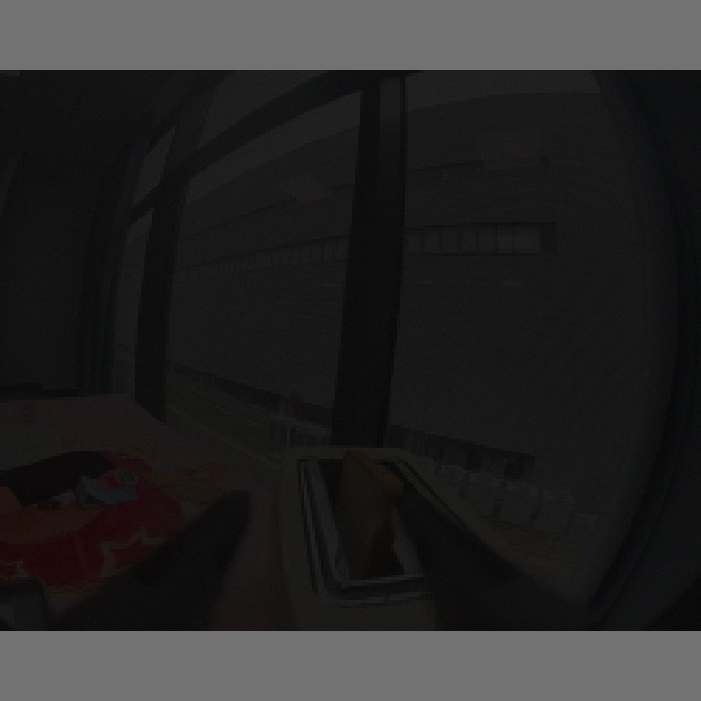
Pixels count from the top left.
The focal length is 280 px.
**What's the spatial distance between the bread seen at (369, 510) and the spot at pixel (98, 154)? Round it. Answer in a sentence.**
The 3D distance between the bread seen at (369, 510) and the spot at pixel (98, 154) comes to 3.81 m.

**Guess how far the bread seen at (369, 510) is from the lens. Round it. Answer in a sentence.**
Along the camera's viewing axis, the bread seen at (369, 510) is 0.14 m out.

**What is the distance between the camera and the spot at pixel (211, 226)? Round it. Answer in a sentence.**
The distance from the camera to the spot at pixel (211, 226) is 1.22 m.

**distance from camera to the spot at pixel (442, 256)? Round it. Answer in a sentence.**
In camera coordinates, the spot at pixel (442, 256) has a depth of 0.64 m.

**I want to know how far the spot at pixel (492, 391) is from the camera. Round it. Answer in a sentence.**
The range from the camera to the spot at pixel (492, 391) is 0.58 m.

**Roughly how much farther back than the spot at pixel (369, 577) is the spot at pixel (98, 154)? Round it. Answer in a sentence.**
The depth of the spot at pixel (98, 154) minus the depth of the spot at pixel (369, 577) comes out to 1.73 m.

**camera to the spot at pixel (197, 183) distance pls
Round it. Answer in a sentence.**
Measured from the camera, the spot at pixel (197, 183) is 1.36 m away.

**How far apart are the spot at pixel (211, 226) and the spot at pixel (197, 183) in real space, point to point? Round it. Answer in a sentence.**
The straight-line distance between the spot at pixel (211, 226) and the spot at pixel (197, 183) is 0.46 m.

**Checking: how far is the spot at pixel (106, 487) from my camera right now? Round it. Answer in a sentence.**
The spot at pixel (106, 487) is at a depth of 0.30 m.

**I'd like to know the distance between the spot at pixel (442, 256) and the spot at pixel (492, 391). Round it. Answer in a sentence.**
From the spot at pixel (442, 256) to the spot at pixel (492, 391) it is 0.34 m.

